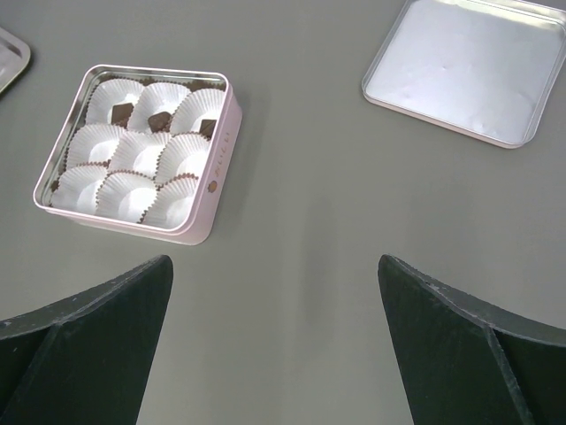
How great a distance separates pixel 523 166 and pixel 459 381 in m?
0.34

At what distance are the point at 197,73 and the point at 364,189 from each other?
0.23 metres

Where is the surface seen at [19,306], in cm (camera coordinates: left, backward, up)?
(29.3, -38.0, -10.1)

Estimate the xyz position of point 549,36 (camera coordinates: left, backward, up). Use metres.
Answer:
(-0.299, -0.385, 0.200)

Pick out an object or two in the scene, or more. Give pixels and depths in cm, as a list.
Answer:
- tin [217,168]: 36.6 cm

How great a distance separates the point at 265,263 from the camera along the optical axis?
0.35 m

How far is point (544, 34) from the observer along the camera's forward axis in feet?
1.27

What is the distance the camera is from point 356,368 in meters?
0.31

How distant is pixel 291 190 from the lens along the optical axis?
1.229 feet

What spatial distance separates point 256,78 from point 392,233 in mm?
250

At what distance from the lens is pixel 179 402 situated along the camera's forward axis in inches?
12.75

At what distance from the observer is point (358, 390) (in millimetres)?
305

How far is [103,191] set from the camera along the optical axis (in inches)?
14.63

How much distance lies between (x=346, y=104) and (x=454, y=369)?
1.169 feet

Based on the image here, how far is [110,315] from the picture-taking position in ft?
0.31

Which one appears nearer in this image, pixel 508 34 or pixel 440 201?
pixel 440 201

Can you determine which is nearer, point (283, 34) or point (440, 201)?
point (440, 201)

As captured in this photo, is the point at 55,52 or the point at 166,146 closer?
the point at 166,146
